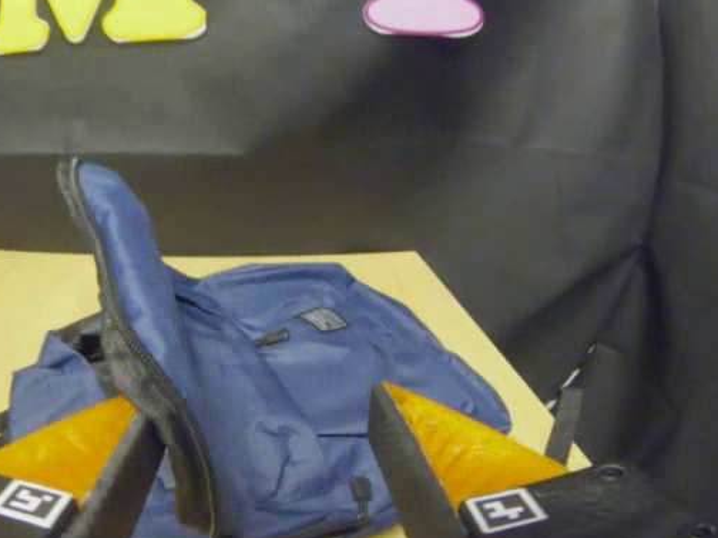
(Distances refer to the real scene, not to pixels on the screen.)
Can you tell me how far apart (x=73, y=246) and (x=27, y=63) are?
33.6 cm

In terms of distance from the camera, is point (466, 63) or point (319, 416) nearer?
point (319, 416)

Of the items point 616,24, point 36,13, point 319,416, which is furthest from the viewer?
point 616,24

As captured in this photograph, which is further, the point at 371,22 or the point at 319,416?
the point at 371,22

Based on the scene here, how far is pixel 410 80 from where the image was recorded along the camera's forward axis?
1.916 feet

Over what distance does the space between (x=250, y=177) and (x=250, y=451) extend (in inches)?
18.55

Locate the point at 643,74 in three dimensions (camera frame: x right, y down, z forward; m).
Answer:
(0.451, -0.308, 0.558)

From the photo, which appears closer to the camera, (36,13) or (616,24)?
(36,13)

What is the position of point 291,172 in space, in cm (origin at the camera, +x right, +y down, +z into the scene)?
(-9.1, -15.2, 63.2)

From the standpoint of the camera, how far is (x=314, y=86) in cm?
57.2

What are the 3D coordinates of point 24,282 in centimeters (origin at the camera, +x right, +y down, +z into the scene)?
(-46.9, 3.3, 54.6)

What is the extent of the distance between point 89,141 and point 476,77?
1.830 feet

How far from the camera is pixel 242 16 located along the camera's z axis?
0.516m

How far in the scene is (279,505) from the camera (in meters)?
0.226

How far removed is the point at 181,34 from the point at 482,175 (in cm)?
48.4

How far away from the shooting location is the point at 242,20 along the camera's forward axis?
51.8 centimetres

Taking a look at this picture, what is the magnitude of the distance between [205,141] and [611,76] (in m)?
0.605

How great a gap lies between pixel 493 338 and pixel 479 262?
0.179m

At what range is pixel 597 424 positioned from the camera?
79.4cm

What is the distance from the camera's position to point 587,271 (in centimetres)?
75.4

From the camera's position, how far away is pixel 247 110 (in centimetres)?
57.5

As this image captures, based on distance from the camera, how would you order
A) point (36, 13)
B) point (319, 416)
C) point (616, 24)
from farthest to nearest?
1. point (616, 24)
2. point (36, 13)
3. point (319, 416)

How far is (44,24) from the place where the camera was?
0.463m
